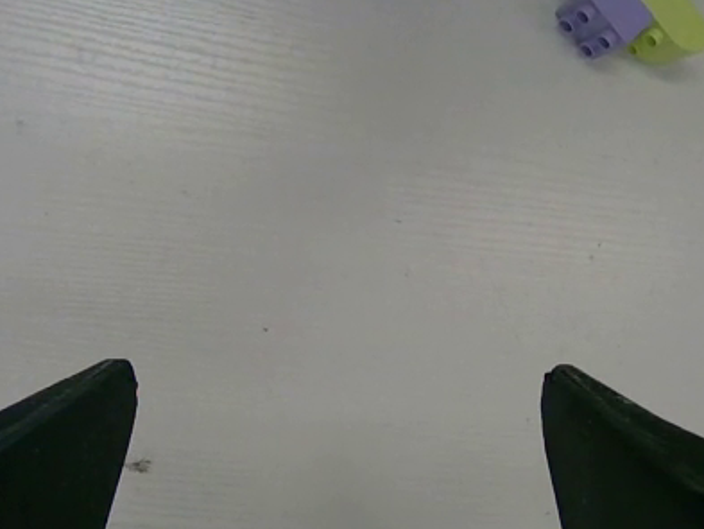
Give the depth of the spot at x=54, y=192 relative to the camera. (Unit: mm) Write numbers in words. Three hundred thirteen millimetres
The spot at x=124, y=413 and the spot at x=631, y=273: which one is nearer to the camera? The spot at x=124, y=413
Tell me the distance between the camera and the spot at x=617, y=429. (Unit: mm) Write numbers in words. One hundred four millimetres
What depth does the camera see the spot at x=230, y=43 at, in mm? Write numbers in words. Three hundred twenty-five millimetres
